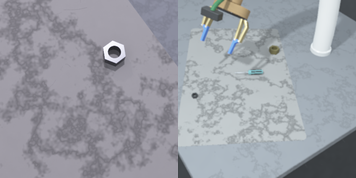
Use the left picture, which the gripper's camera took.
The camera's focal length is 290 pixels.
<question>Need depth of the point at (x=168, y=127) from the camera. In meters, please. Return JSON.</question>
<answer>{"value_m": 0.263}</answer>
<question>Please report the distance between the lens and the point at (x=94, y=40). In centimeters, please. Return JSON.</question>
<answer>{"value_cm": 28.3}</answer>
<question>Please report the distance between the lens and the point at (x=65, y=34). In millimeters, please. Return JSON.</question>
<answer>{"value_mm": 285}</answer>
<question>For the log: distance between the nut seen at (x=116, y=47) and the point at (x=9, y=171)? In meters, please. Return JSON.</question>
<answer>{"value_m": 0.144}</answer>
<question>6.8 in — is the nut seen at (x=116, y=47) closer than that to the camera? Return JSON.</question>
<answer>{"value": false}</answer>
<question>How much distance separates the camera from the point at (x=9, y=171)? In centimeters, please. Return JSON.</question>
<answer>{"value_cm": 25.6}</answer>
